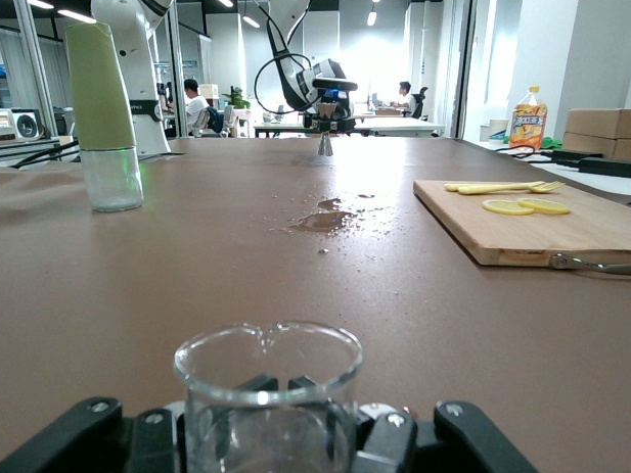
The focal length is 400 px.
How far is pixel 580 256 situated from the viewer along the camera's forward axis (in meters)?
0.345

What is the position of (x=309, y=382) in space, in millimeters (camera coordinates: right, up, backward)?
(-2, -48, -128)

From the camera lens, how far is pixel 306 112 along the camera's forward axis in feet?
3.387

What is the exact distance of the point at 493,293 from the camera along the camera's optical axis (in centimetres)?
30.6

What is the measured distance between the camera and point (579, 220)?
435mm

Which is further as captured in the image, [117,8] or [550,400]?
[117,8]

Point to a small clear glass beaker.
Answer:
[267, 395]

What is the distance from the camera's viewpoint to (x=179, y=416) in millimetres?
114

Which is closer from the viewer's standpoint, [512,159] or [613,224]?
[613,224]

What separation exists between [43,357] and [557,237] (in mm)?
427

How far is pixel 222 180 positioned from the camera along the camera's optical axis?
0.762 metres

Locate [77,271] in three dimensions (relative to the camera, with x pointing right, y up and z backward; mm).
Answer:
(-211, -31, -347)

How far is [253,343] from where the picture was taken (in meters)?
0.144

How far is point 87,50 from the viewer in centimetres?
48.7

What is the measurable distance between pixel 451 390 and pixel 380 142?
4.509 ft

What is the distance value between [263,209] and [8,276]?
0.296 m

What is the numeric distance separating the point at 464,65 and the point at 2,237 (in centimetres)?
155.5

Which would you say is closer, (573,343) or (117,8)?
(573,343)
